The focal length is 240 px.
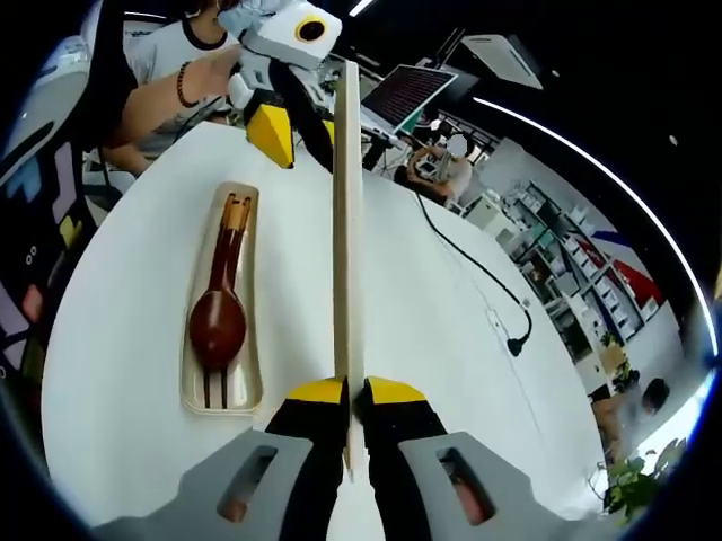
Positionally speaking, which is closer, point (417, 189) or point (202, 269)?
point (202, 269)

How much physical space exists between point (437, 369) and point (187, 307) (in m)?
0.24

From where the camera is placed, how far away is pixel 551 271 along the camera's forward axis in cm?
323.1

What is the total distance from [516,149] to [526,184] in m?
0.87

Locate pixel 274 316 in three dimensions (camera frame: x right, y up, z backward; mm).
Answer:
(-68, -37, -183)

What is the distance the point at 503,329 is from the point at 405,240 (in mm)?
257

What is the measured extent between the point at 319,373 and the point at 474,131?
20.031 feet

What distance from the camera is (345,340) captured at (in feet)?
0.36

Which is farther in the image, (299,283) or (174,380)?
(299,283)

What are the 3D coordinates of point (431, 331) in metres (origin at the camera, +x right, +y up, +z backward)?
(0.089, -0.074, -0.271)

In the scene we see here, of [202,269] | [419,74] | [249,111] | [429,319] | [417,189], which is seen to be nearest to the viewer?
[249,111]

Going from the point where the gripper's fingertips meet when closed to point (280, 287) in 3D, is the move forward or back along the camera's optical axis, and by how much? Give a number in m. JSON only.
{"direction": "forward", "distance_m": 0.078}

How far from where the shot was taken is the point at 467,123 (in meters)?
4.41

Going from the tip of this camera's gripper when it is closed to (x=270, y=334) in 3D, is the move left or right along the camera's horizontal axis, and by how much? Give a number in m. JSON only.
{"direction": "left", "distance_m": 0.079}

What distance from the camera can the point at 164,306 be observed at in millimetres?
132

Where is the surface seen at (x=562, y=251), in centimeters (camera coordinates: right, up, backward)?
(372.1, 34.0, -314.0)

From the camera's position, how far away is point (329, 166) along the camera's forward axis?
17.1 cm

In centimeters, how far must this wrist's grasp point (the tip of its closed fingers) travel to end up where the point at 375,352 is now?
8.4

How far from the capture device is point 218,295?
0.14 metres

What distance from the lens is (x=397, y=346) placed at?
0.750 ft

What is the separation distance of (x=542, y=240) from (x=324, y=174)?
3.63 m

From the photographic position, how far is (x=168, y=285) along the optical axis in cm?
14.3

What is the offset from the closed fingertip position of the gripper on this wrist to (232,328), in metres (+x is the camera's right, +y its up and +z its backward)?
(-0.089, 0.019, -0.003)

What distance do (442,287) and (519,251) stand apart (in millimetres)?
3957

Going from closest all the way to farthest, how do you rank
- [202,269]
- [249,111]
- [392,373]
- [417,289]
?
[249,111] < [202,269] < [392,373] < [417,289]

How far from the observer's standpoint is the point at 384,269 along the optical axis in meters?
0.31

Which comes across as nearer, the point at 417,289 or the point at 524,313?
the point at 417,289
